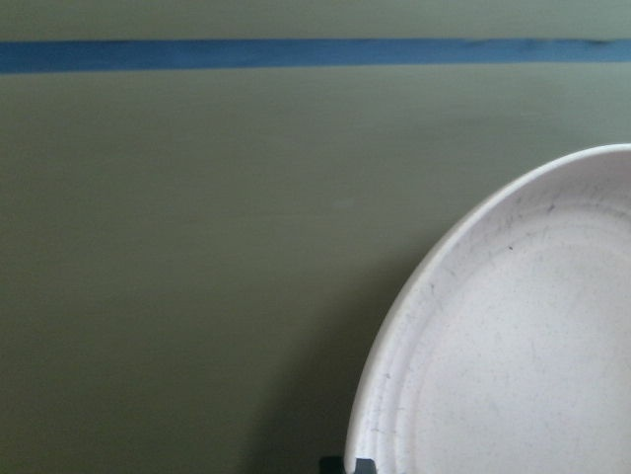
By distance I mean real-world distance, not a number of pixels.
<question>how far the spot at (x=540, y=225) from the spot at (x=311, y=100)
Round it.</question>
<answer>~4 in</answer>
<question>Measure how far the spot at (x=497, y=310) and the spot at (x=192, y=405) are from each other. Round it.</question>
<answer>~5 in</answer>
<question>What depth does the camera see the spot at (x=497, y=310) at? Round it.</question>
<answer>~7 in</answer>
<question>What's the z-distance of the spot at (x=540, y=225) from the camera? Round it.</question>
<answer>~7 in</answer>
